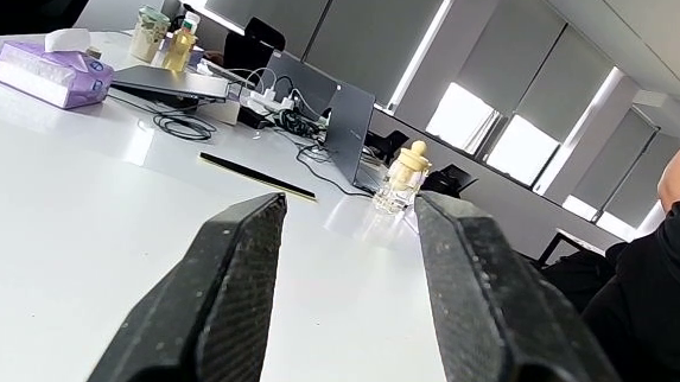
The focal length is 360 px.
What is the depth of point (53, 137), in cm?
42.1
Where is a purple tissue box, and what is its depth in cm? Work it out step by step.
Pixel: (63, 78)
Edges: (45, 100), (59, 52)
Size in the image = √((59 − 45)² + (100 − 52)²) = 50 px
Real size ≈ 6.8 cm
Distance = focal length × real size ÷ size in the image = 360 × 6.8 ÷ 50 = 49.0 cm
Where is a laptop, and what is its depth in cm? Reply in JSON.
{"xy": [350, 102], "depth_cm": 100.5}
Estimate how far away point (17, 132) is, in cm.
39.0
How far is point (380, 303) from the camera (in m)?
0.447
